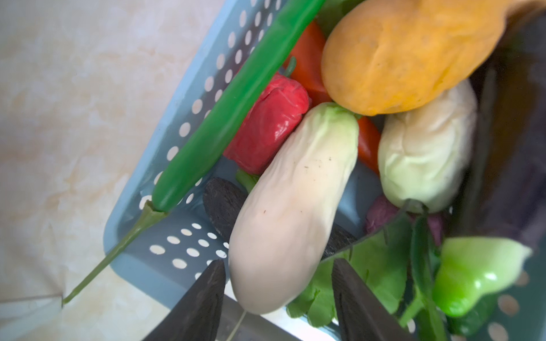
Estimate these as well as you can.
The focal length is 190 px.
Between the orange vegetable located at (400, 52) and the red pepper located at (266, 126), the object deeper in the scene is the red pepper.
In this image, the depth of the surface at (270, 145) is roughly 118mm.
The scene depth at the long white vegetable located at (289, 212) is 97mm.
Of the surface at (441, 15) and the surface at (464, 195), nearest the camera position is the surface at (441, 15).
